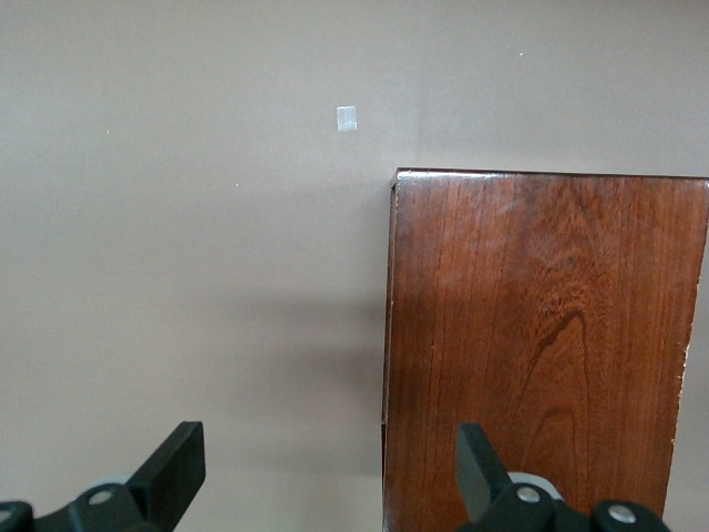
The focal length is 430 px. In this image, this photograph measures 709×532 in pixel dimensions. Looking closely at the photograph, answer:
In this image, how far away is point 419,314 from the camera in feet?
1.20

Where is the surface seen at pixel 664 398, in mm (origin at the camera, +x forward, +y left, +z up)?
(371, -267, -111)

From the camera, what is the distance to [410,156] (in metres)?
0.55

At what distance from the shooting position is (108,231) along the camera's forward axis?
574 millimetres

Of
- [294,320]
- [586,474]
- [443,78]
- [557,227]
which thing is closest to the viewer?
[557,227]

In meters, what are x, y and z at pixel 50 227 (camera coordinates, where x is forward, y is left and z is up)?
(0.576, 0.417, 0.058)

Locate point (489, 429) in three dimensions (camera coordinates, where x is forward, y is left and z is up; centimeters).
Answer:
(37.9, -11.6, -14.1)

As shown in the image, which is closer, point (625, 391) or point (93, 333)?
point (625, 391)

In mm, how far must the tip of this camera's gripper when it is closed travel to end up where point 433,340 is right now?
217

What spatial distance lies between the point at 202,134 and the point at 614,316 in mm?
505

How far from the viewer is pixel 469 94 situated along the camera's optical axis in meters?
0.53

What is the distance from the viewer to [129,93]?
1.783ft

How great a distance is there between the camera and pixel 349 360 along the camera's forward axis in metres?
0.59

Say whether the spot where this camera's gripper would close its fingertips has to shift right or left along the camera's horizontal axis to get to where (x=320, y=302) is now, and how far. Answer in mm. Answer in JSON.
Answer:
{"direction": "left", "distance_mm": 40}

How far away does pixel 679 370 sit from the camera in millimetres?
366

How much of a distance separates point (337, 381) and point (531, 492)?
0.51 m

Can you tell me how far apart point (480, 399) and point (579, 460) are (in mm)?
109

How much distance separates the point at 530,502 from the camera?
0.10m

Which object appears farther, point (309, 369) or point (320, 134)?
point (309, 369)

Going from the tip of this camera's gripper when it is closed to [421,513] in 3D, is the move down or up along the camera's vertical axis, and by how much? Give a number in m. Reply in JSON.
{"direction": "down", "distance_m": 0.163}

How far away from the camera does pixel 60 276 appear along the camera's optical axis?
58.7 centimetres

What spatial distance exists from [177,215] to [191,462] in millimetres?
484

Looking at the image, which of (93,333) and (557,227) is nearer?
(557,227)

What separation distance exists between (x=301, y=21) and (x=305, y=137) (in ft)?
0.45

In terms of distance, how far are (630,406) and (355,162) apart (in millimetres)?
395

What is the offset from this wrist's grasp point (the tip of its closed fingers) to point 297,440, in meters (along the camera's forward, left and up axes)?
(0.450, 0.076, -0.181)

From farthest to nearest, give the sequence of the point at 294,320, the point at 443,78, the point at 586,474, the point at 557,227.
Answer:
the point at 294,320 → the point at 443,78 → the point at 586,474 → the point at 557,227
